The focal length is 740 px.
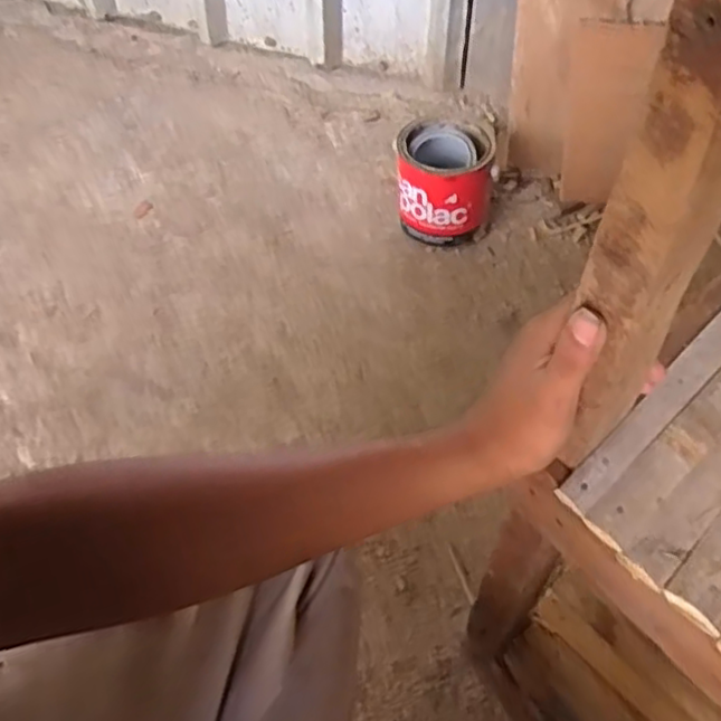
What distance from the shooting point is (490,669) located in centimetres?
74.9

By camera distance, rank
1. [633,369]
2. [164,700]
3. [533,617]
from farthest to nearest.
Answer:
[533,617]
[164,700]
[633,369]

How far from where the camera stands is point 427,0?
1288 millimetres

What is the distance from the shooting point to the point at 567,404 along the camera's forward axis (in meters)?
0.38

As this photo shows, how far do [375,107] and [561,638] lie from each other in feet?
3.31

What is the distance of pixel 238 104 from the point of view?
55.62 inches

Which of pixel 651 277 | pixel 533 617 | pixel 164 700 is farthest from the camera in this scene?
pixel 533 617

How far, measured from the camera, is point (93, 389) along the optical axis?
3.414 feet

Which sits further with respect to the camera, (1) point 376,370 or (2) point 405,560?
(1) point 376,370

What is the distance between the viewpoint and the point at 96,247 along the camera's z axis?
1.21m

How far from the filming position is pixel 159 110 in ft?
4.61

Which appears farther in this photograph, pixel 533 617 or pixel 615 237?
pixel 533 617

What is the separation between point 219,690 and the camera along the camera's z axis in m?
0.57

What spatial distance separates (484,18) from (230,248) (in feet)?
2.11

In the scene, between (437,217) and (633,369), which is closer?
(633,369)

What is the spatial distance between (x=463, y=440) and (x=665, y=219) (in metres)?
0.18

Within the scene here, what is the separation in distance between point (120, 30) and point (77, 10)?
12.8 cm

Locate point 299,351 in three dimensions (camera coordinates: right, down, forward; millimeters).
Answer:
(-76, -22, 1041)

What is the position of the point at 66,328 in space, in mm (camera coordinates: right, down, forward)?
(-394, -58, 1106)

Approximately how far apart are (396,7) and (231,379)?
772mm

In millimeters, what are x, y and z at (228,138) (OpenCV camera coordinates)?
(-237, -418, 1372)

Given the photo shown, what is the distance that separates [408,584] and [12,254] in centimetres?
77.8

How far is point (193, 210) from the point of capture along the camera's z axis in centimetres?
124.6
